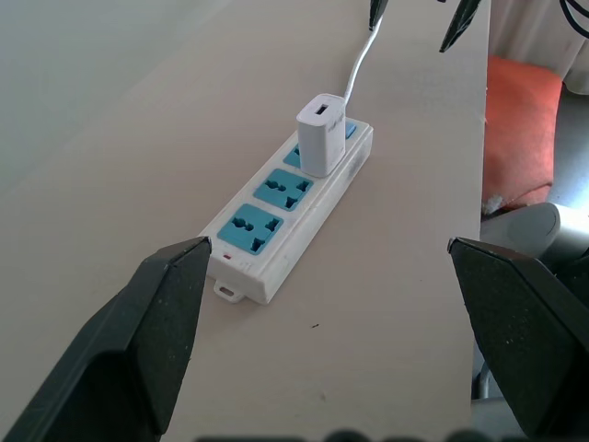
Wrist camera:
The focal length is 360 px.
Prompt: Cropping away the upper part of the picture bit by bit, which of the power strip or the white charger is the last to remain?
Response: the power strip

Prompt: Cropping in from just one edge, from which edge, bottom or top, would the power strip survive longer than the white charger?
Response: top

